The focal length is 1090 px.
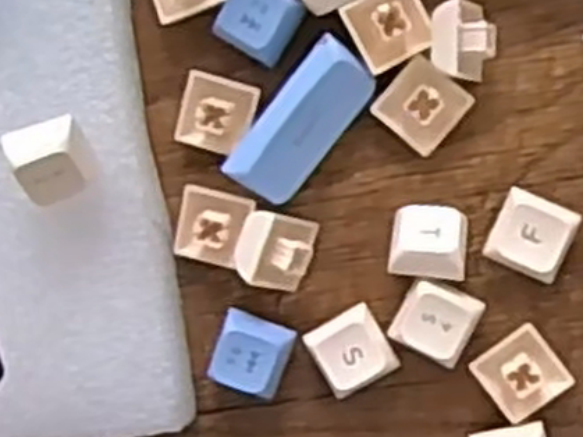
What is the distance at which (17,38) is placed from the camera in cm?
26.1

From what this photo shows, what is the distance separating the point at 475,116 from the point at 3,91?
0.115 m

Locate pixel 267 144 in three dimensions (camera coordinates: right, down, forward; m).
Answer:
(-0.006, -0.018, 0.261)

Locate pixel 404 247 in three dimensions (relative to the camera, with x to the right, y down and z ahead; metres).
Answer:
(0.027, 0.007, 0.259)

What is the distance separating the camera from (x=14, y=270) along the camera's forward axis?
0.265 m

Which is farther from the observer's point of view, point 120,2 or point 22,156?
point 120,2

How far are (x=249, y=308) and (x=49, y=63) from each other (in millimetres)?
78

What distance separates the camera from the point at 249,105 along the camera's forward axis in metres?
0.269

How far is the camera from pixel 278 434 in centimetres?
28.0

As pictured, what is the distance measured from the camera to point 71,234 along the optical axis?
0.262 m

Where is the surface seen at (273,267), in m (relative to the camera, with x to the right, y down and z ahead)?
(-0.004, 0.012, 0.263)

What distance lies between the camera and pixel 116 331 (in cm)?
26.3

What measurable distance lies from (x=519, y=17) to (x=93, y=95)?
10.4 centimetres

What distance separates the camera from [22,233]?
0.864ft

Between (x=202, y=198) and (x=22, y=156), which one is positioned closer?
(x=22, y=156)

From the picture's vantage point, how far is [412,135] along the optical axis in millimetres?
264

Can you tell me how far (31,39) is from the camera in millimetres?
261

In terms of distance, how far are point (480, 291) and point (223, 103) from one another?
0.257ft

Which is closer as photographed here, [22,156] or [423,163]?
[22,156]

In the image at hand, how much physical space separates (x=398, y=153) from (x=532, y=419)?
0.072m

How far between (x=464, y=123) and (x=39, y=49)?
0.343ft
